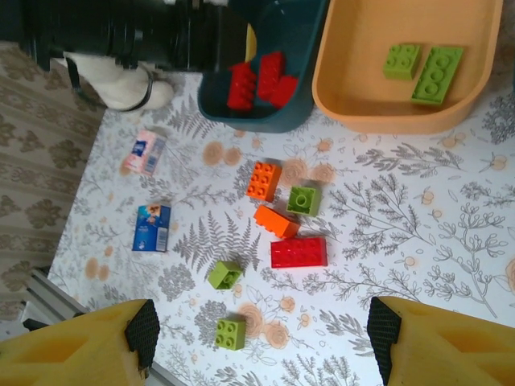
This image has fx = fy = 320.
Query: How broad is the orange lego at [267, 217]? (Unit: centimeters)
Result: 2.3
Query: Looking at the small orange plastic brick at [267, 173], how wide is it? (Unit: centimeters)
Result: 3.4
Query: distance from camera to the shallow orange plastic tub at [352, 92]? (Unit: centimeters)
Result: 38.9
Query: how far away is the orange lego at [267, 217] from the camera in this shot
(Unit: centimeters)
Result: 37.7
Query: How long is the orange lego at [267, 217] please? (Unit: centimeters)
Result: 5.4
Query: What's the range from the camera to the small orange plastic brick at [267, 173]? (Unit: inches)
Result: 16.0
